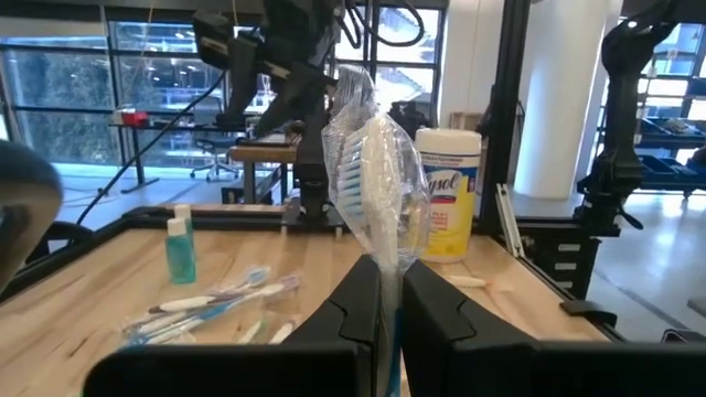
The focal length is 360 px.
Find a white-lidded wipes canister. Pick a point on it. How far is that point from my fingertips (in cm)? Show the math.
Where the fingertips would meet: pixel (388, 264), depth ≈ 11.0 cm
White-lidded wipes canister: pixel (447, 147), depth ≈ 54.4 cm
Forward = object depth − fingertip depth = 54.4 − 11.0 = 43.4 cm
Right of the fingertips ≈ 13.0 cm
Down from the fingertips ≈ -10.2 cm
Total distance = √(forward² + right² + down²) = √(43.4² + 13.0² + (-10.2)²) = 46.4 cm
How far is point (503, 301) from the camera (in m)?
0.476
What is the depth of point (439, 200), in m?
0.561
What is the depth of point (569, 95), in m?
3.884
